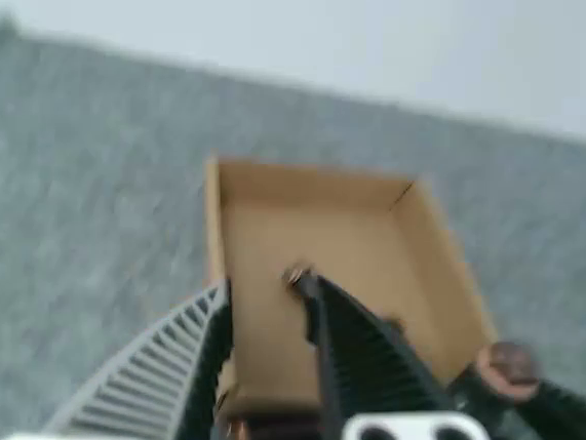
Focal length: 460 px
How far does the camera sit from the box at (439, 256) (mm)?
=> I'd estimate 289 millimetres.
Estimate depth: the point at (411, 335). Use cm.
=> 27.4 centimetres.
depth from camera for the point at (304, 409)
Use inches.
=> Depth: 8.0 inches.
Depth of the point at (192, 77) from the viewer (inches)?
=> 15.1 inches from the camera.
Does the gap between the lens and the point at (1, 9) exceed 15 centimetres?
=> Yes.
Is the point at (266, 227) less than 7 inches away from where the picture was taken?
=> No.
